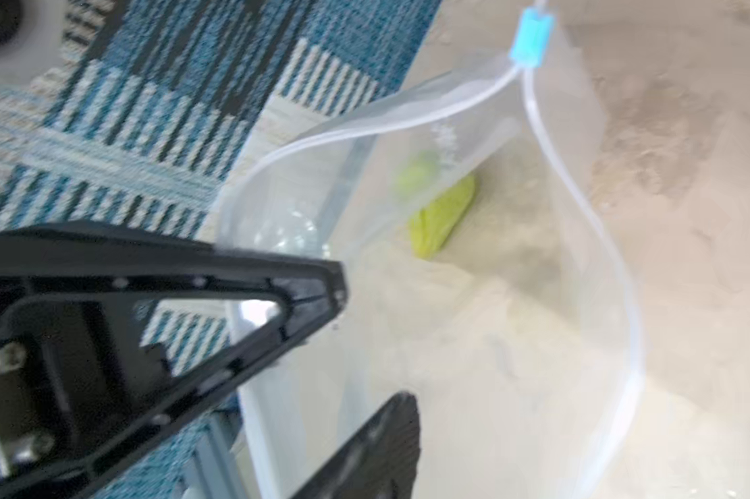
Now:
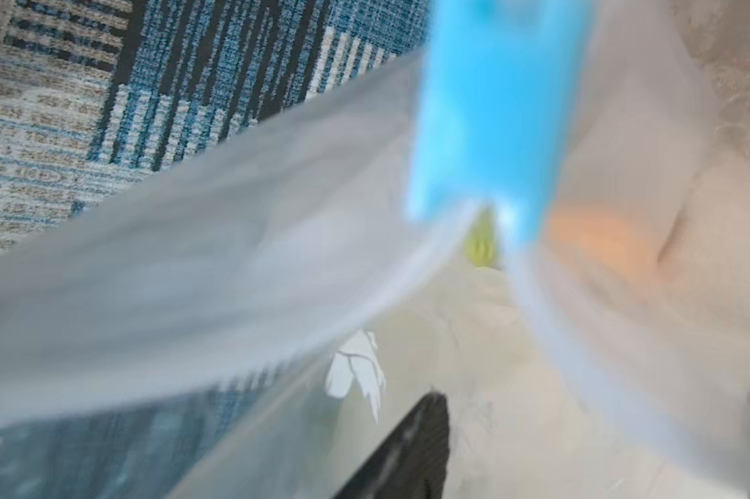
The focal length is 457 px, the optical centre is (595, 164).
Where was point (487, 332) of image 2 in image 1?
[428, 321]
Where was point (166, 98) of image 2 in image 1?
[134, 79]
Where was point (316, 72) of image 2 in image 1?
[283, 76]
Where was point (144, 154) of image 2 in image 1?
[101, 128]
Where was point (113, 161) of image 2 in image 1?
[68, 130]
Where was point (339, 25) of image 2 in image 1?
[312, 38]
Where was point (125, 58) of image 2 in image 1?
[103, 37]
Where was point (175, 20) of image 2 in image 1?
[159, 10]
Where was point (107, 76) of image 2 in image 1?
[81, 50]
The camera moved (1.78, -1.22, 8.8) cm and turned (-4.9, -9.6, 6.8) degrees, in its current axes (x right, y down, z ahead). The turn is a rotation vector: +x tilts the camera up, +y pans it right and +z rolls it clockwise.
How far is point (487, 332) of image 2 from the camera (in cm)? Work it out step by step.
Match in image 1: (428, 321)
Lens distortion: small, but non-square pixels can throw off triangulation
Estimated depth: about 34.5 cm
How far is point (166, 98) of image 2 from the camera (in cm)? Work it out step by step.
Match in image 1: (134, 79)
Lens distortion: small
Corrected for the turn = (134, 79) rotated by (4.9, 9.6, -6.8) degrees = (255, 97)
Disparity in x = 255 - 166 = 89 px
Pixels from centre = 255 - 595 = -340 px
Depth = (focal length * move right - pixels from centre * move ahead) / disparity = (457 * 1.78 - (-340) * 8.8) / 89 = (813.46 - (-2992)) / 89 = 3805.46 / 89 = 42.8 cm
